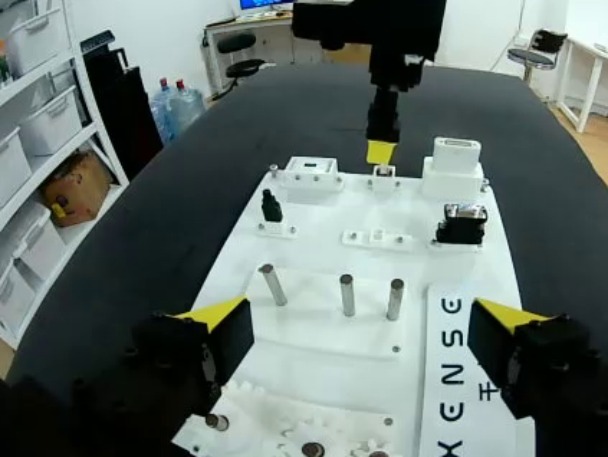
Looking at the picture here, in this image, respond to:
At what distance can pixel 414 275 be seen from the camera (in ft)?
0.734

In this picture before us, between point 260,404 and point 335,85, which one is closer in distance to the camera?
point 260,404

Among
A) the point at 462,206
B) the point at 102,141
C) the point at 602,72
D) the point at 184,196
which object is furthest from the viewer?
the point at 602,72

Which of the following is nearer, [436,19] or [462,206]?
[436,19]

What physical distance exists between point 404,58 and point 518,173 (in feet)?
0.761

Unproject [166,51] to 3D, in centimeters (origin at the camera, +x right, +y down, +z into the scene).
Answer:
(-112.9, -128.5, 186.2)

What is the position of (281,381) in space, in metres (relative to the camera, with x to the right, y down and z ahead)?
(-0.019, 0.100, 0.181)

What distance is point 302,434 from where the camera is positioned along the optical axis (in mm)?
144

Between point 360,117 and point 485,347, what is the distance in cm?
42.2

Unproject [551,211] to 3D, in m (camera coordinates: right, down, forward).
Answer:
(0.258, -0.010, 0.241)

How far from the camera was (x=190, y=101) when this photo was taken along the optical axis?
176.0 cm

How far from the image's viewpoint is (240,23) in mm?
2097

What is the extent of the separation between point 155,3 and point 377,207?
2.372 m

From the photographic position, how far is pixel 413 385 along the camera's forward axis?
0.164 metres

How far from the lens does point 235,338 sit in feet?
0.323

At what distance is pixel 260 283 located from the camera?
23.6 centimetres

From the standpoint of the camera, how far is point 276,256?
0.261m

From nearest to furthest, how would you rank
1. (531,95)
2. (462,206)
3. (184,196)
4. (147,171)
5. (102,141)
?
1. (462,206)
2. (184,196)
3. (147,171)
4. (531,95)
5. (102,141)

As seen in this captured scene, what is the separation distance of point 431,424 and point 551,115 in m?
0.560

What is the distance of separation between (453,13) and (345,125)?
262.1 centimetres

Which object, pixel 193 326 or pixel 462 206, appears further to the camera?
pixel 462 206

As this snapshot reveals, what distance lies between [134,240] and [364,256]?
25.3 centimetres

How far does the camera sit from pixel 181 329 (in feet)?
0.261
